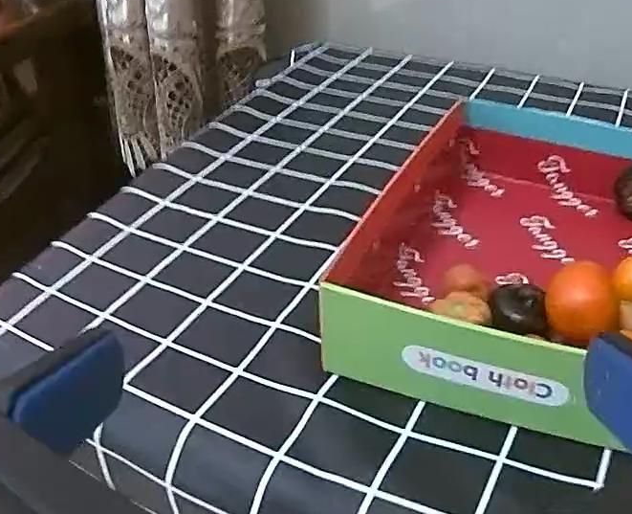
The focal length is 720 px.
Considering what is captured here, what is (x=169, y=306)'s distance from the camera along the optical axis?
1.357 ft

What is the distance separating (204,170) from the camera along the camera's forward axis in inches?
21.50

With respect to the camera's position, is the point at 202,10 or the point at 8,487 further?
the point at 202,10

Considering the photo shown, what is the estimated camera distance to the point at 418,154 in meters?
0.432

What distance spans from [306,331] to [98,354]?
0.272 m

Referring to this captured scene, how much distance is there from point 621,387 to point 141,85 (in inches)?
28.71

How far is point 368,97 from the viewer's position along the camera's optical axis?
0.653 metres

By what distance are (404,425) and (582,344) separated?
0.317ft

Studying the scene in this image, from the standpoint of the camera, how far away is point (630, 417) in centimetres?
11.2

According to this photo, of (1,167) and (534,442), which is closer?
(534,442)

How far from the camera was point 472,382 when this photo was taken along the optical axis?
1.046 feet

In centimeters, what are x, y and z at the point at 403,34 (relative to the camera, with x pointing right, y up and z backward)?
(9.7, 24.7, -76.6)

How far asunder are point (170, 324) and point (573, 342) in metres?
0.218

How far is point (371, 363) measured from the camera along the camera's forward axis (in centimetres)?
34.2

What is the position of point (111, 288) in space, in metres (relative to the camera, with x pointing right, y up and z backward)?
(-0.125, -0.021, -0.427)

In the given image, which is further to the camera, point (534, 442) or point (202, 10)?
point (202, 10)

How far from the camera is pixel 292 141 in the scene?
1.918 ft
